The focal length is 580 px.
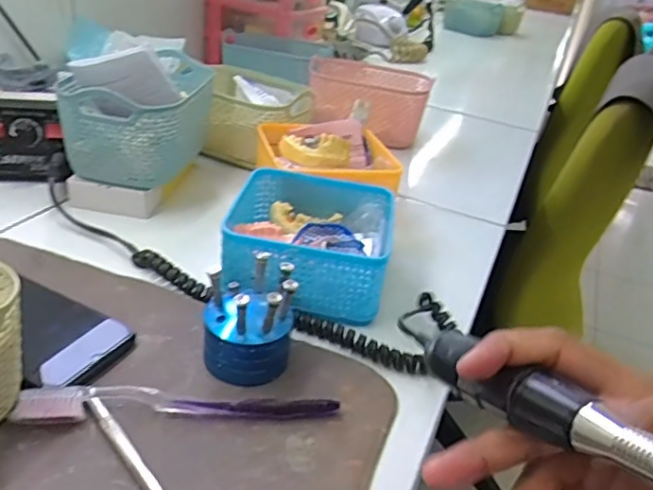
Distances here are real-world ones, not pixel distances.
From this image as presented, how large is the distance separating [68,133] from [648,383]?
0.487 meters

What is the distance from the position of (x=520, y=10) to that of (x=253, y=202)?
1.513m

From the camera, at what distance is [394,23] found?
137.6 cm

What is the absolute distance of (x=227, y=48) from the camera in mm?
882

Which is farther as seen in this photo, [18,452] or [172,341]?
[172,341]

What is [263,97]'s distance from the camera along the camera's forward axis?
0.724 metres

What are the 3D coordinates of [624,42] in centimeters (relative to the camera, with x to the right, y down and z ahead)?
(60.8, -41.5, 121.3)

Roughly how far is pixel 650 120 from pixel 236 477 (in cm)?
72.5

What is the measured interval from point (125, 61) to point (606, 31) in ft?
3.454

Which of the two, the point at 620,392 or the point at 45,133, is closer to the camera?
the point at 620,392

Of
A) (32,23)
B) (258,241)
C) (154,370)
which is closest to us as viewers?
(154,370)

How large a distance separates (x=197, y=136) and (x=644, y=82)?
0.784m

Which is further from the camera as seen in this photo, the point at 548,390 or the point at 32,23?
the point at 32,23

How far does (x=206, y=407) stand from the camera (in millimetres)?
352

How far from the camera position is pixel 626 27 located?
1188 mm

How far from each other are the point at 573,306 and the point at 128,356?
1.056 metres

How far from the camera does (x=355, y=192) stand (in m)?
0.535

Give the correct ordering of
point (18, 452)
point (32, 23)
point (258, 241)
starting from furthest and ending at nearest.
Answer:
point (32, 23) > point (258, 241) > point (18, 452)

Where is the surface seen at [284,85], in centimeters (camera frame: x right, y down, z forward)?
(-5.4, -20.3, 73.9)

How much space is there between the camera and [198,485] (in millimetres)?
308

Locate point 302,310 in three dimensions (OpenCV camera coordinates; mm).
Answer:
(-18, 50, 444)

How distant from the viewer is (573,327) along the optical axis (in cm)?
126.1

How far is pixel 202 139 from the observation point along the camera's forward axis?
0.623 m
